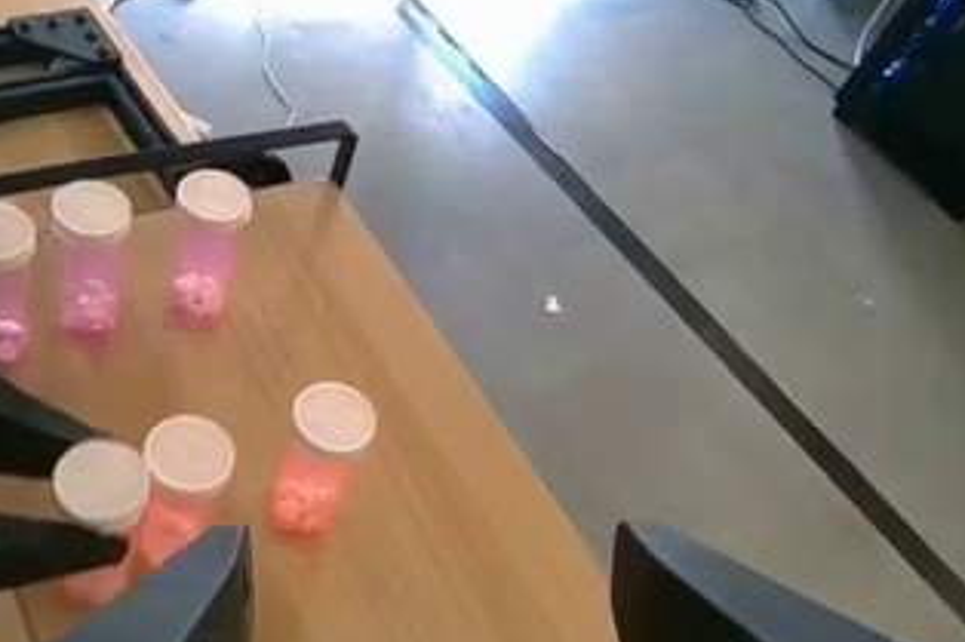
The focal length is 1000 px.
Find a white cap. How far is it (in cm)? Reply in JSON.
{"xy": [93, 207], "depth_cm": 33.9}
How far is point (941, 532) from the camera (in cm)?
181.2
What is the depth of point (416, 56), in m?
2.26
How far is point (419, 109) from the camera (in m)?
2.15
